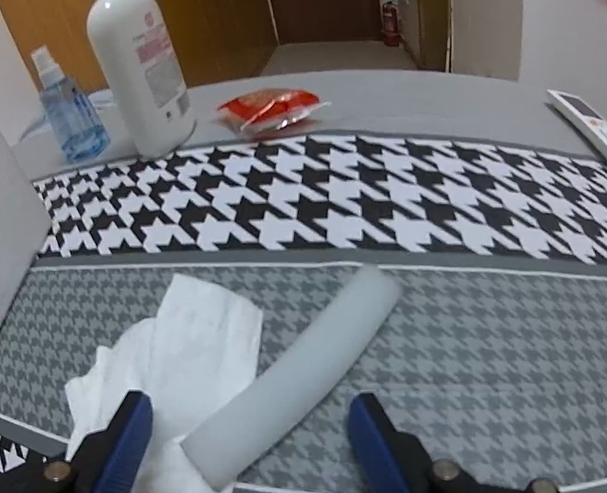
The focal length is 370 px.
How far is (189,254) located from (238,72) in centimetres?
233.2

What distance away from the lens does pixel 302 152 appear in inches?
10.05

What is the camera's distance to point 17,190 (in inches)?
7.81

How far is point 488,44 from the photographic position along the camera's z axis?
1.152 m

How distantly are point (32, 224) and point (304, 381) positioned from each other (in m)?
0.225

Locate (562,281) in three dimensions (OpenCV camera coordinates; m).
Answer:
(0.136, 0.012, 0.156)

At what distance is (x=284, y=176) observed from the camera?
237 mm

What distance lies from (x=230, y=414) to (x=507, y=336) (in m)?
0.119

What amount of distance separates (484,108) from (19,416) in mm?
413

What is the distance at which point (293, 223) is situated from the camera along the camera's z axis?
20.2 centimetres

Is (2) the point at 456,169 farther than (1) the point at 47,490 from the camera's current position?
Yes

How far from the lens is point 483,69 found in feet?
4.159

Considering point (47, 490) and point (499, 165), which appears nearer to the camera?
point (47, 490)

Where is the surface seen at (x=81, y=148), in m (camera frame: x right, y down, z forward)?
(-0.215, -0.107, 0.311)

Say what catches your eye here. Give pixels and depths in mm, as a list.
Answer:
- desk (490, 350): 136 mm
- pale foam tube (298, 368): 127 mm
- white tissue (190, 350): 140 mm

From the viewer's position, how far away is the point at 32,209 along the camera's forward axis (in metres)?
0.215

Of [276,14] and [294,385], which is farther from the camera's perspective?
[276,14]

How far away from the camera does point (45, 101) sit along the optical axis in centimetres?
27.0
